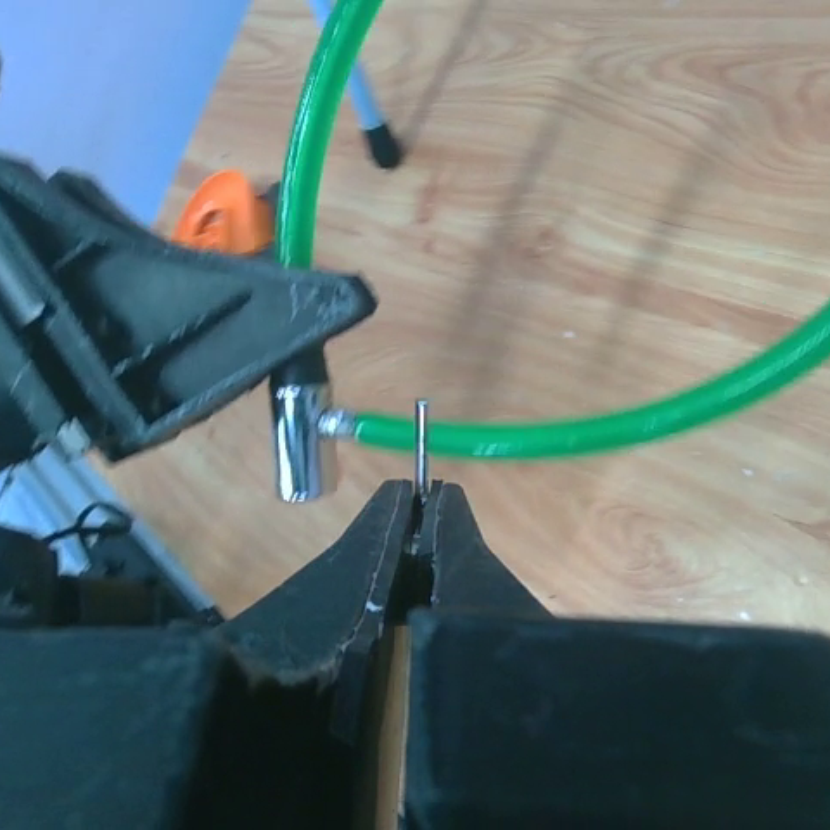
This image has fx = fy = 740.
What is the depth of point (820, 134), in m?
0.301
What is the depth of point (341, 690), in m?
0.060
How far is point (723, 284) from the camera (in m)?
0.311
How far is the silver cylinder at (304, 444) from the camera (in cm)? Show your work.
True size: about 3.9 cm
Endpoints: (301, 387), (308, 501)
Size in pixels = sqrt((308 - 301)^2 + (501 - 387)^2) = 114 px
Depth = focal length * true size / size in pixels = 740 * 3.9 / 114 = 25.3 cm
